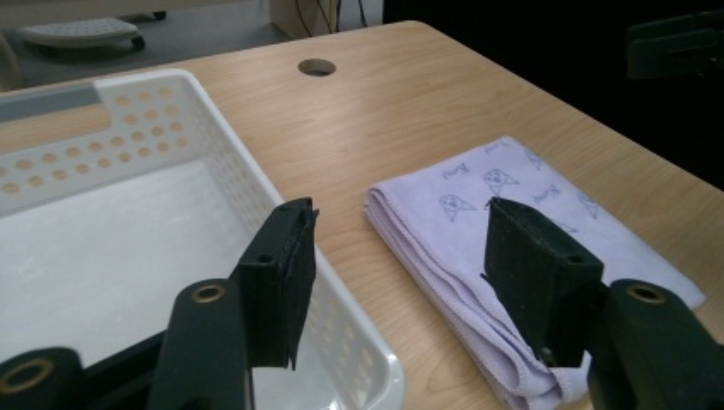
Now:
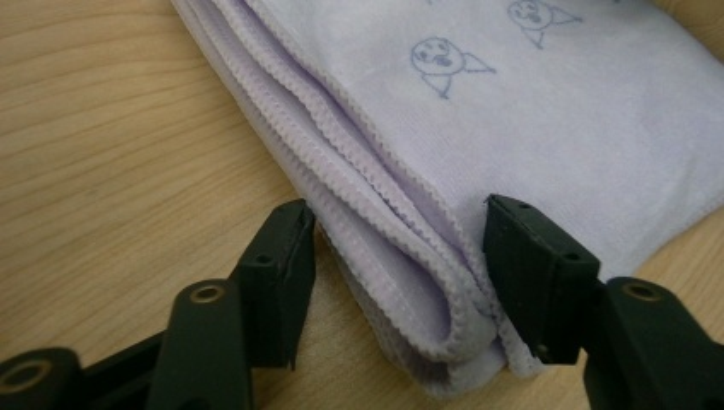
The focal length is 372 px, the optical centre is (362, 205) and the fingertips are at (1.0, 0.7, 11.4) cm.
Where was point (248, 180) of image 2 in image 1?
[422, 316]
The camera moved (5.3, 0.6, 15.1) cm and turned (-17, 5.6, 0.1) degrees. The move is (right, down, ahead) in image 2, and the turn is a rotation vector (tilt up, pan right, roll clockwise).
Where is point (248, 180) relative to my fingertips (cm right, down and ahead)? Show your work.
Same point in image 1: (422, 316)
Lens distortion: small
With the camera's turn undone = (422, 316) rotated by (17, -5.6, -0.1) degrees = (383, 202)
Disparity in x = 383 - 248 = 135 px
Pixels from centre = 383 - 362 = 21 px
Depth = (focal length * move right - pixels from centre * move ahead) / disparity = (372 * 5.3 - 21 * 15.1) / 135 = (1971.6 - 317.1) / 135 = 1654.5 / 135 = 12.3 cm
Right of the camera = (x - centre x) * depth / focal length = (248 - 362) * 12.3 / 372 = -3.8 cm
Down from the camera = (y - centre y) * depth / focal length = (180 - 205) * 12.3 / 372 = -0.8 cm
Offset = (right, down, depth) - fingertips = (-3.8, -0.8, 12.3) - (1.0, 0.7, 11.4) = (-4.8, -1.5, 0.9) cm
Is that point where the fingertips would close? maybe
